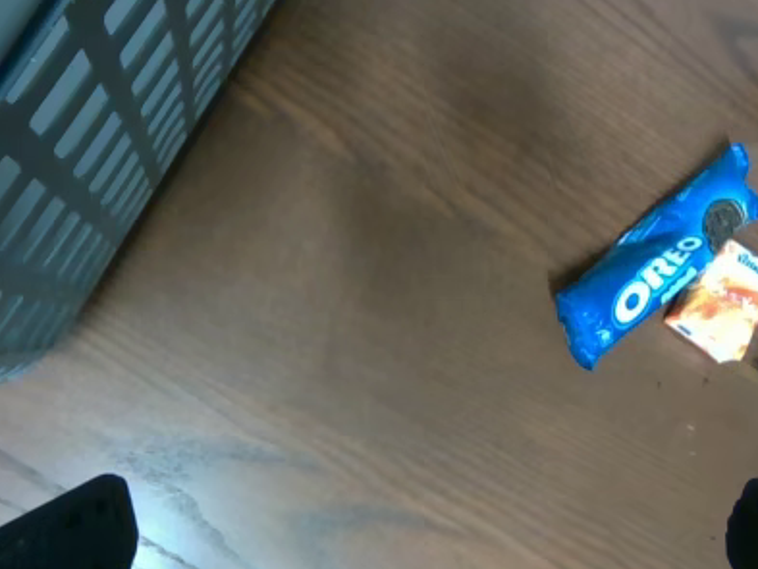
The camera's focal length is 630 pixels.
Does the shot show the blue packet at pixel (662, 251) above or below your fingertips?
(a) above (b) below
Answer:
a
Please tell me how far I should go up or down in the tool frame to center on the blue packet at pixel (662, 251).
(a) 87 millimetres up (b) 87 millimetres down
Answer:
b
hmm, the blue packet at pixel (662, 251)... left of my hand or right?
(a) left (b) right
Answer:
b
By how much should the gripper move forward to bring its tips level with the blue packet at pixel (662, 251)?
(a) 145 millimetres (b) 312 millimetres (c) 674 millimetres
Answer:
b
